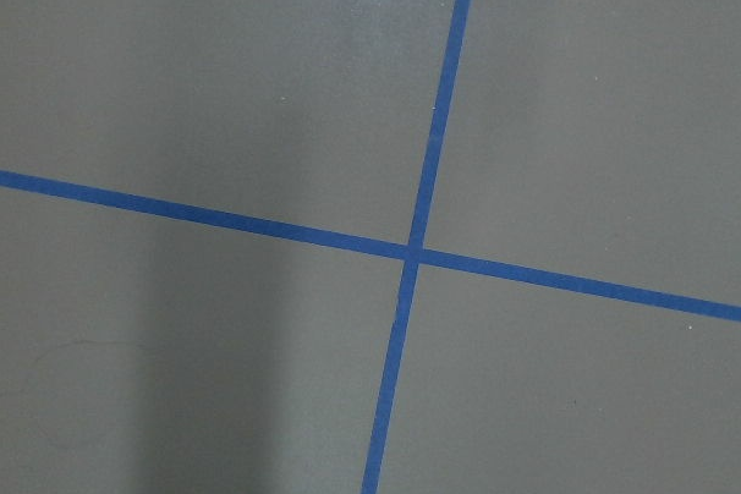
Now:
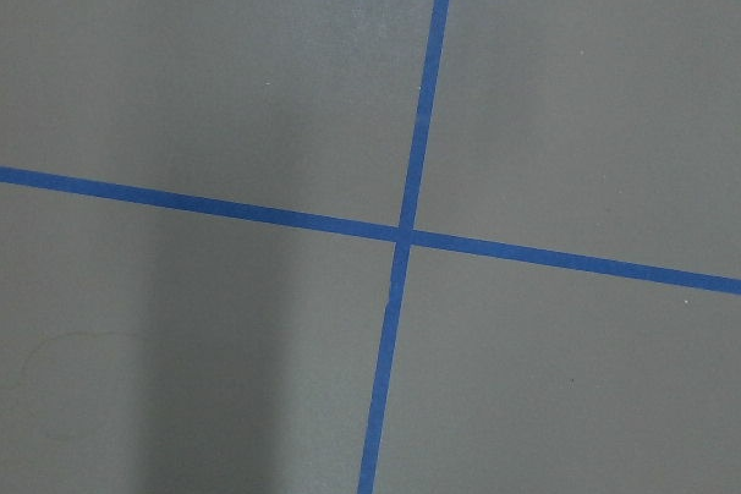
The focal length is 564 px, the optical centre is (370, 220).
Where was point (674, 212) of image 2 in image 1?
[681, 238]
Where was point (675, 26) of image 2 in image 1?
[688, 54]
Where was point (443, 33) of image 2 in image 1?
[458, 53]
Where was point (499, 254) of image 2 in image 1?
[507, 276]
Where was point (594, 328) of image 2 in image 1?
[599, 351]
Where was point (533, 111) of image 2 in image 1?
[545, 134]
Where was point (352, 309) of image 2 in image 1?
[359, 326]
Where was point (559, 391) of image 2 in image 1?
[561, 413]
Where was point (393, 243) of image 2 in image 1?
[401, 261]
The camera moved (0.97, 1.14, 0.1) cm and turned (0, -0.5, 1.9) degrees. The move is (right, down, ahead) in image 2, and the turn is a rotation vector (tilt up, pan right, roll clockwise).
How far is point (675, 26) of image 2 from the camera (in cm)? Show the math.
In image 1: (688, 54)
Lens distortion: small
Corrected for the turn = (688, 54) rotated by (0, 0.5, -1.9) degrees = (689, 43)
Disparity in y = 43 − 26 = 17 px
Pixels from centre = 43 − 220 = -177 px
Depth = (focal length × move down − pixels from centre × move ahead) / disparity = (564 × 1.14 − (-177) × 0.1) / 17 = (642.96 − (-17.7)) / 17 = 660.66 / 17 = 38.9 cm
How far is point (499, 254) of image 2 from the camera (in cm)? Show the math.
In image 1: (507, 276)
Lens distortion: small
Corrected for the turn = (507, 276) rotated by (0, 0.5, -1.9) degrees = (514, 271)
Disparity in y = 271 − 254 = 17 px
Pixels from centre = 271 − 220 = 51 px
Depth = (focal length × move down − pixels from centre × move ahead) / disparity = (564 × 1.14 − 51 × 0.1) / 17 = (642.96 − 5.1) / 17 = 637.86 / 17 = 37.5 cm
